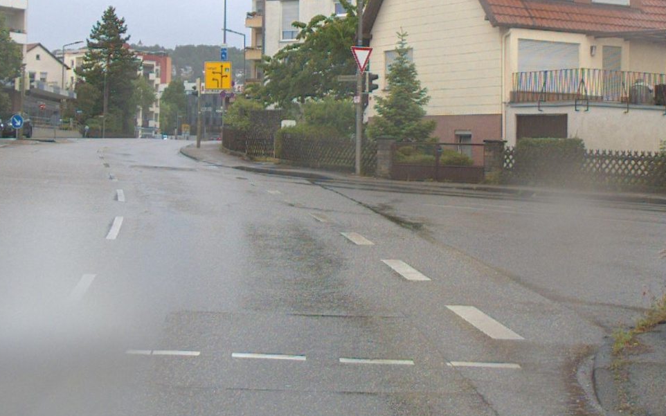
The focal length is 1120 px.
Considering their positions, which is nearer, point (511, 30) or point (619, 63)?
point (511, 30)

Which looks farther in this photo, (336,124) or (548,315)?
(336,124)

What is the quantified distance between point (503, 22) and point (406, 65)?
548 cm

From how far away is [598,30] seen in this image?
34.3m

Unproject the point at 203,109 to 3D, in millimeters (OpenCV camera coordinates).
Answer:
(-7225, -5228, 62261)

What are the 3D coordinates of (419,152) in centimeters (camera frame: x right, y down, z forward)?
(250, -153, 3226)

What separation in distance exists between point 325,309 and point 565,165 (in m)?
21.5

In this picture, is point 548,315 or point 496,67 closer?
point 548,315

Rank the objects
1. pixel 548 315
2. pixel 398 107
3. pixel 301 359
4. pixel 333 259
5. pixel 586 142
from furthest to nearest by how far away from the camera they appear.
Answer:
pixel 398 107 → pixel 586 142 → pixel 333 259 → pixel 548 315 → pixel 301 359

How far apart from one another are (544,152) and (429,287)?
18332 millimetres

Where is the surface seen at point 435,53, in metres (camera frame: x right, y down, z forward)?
(3.30, -4.74, 35.90)

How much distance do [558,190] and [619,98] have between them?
33.2 feet

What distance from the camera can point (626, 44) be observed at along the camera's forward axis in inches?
1387

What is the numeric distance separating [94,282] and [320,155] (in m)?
23.8

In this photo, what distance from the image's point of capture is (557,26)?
111 feet

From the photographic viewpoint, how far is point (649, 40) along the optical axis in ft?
119

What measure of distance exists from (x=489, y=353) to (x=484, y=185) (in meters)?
20.0

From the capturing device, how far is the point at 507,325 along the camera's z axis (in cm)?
889

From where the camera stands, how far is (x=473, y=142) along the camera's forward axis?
34.6m

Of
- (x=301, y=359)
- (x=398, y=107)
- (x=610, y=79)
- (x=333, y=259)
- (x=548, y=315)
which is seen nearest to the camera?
(x=301, y=359)

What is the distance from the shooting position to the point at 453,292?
1040 centimetres

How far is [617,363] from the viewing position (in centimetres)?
712

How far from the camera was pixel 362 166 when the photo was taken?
1264 inches
